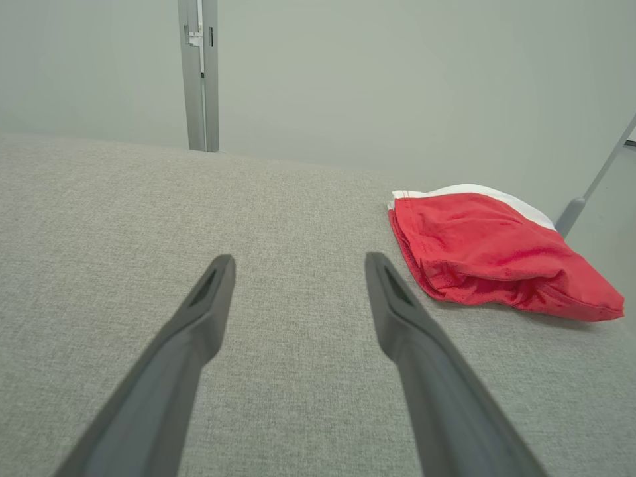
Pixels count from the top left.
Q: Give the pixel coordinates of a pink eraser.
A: This photo doesn't show any pink eraser.
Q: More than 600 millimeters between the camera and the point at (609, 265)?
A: yes
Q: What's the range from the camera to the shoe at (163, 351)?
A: I can't see the shoe here.
